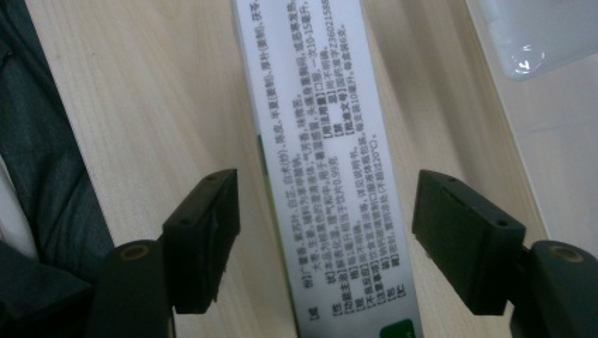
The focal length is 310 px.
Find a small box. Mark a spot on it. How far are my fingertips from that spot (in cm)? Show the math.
Where the fingertips would meet: pixel (322, 186), depth ≈ 11.2 cm
Small box: pixel (320, 141), depth ≈ 7.0 cm
Forward = object depth - fingertip depth = 7.0 - 11.2 = -4.2 cm
Right of the fingertips ≈ -0.4 cm
Down from the fingertips ≈ -1.3 cm
Straight-line distance = sqrt(forward^2 + right^2 + down^2) = sqrt((-4.2)^2 + (-0.4)^2 + (-1.3)^2) = 4.4 cm
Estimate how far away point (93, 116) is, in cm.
14.7
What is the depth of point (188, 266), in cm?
6.9
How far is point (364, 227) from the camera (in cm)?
7.1
